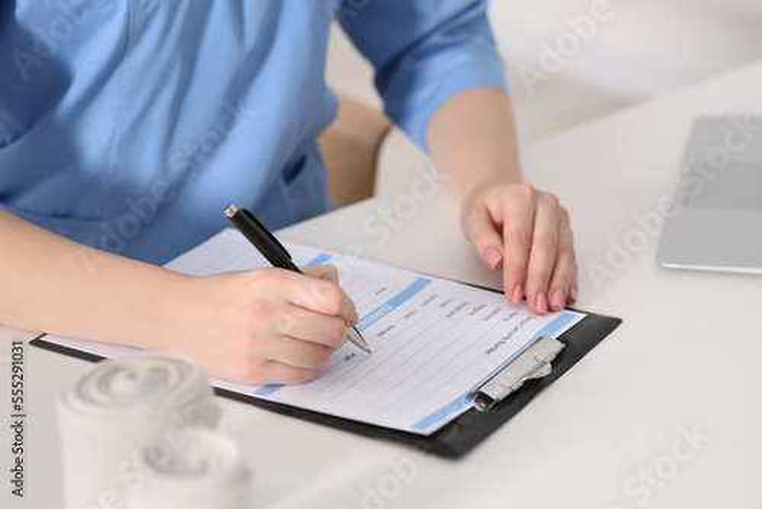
how long is the black pen at <275, 253> actually, not in the image
Answer: about 131 mm
The paper document at <398, 334>, length end to end?
Answer: about 347 mm
From the camera, how far is the black pen at <275, 253>?
Answer: about 975 mm
